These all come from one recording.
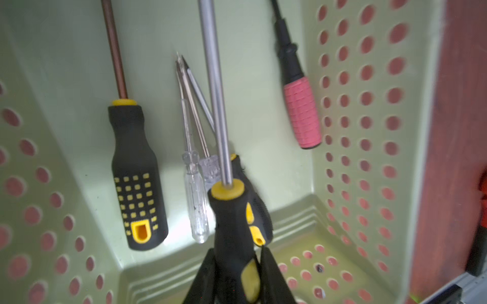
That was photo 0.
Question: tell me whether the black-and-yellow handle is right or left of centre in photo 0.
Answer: Left

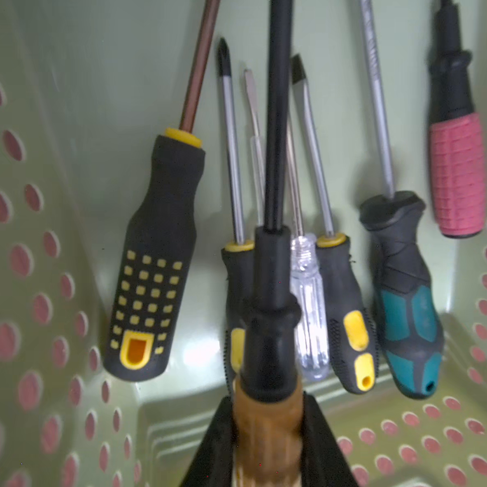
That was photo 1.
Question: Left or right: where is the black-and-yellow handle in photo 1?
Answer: Right

